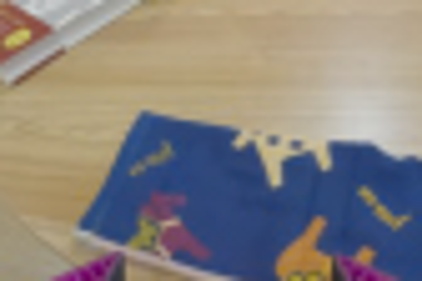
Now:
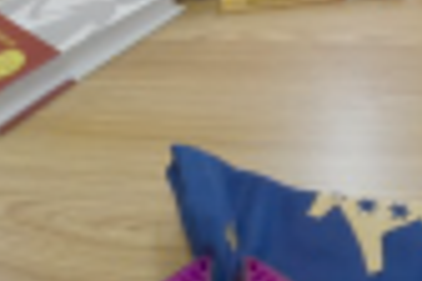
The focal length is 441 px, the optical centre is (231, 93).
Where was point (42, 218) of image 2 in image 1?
[37, 129]
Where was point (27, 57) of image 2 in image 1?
[32, 34]
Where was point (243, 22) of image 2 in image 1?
[188, 4]
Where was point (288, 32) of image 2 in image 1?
[218, 9]
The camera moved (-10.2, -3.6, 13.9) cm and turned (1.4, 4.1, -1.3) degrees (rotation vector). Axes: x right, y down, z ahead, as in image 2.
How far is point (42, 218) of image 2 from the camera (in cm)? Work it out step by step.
Match in image 1: (37, 129)
Lens distortion: too large to triangulate
Depth: about 23.9 cm
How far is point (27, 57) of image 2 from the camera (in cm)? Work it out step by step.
Match in image 1: (32, 34)
Lens distortion: too large to triangulate
Depth: about 31.2 cm
